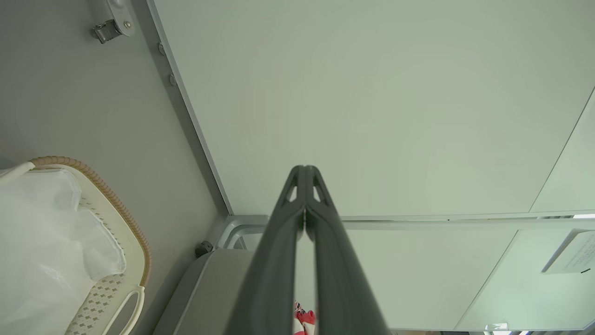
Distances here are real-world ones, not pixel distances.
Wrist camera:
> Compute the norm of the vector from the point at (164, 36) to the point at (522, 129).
roughly 99.7 cm
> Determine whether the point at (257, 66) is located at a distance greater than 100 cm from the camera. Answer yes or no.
no
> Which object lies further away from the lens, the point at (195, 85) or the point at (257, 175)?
the point at (257, 175)
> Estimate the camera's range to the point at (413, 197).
roughly 78.3 cm
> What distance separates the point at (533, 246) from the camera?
roughly 79.7 cm
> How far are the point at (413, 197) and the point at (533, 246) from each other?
roughly 51.9 cm
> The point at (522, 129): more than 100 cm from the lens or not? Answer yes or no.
no
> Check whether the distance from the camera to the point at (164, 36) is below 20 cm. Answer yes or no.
no
